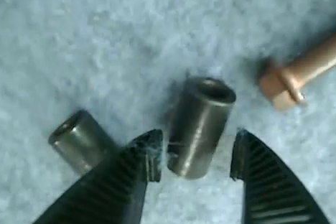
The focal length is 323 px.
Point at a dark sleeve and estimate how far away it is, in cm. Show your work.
Position in the image: (200, 121)
Edge pixels: (177, 175), (214, 79)
Apparent size = √((214 − 177)² + (175 − 79)²) = 103 px
True size ≈ 3.7 cm
Depth = focal length × true size / apparent size = 323 × 3.7 / 103 = 11.6 cm
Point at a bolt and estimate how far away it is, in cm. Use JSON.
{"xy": [330, 54], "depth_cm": 10.2}
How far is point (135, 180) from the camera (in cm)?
10.0
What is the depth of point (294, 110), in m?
0.122
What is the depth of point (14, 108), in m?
0.127
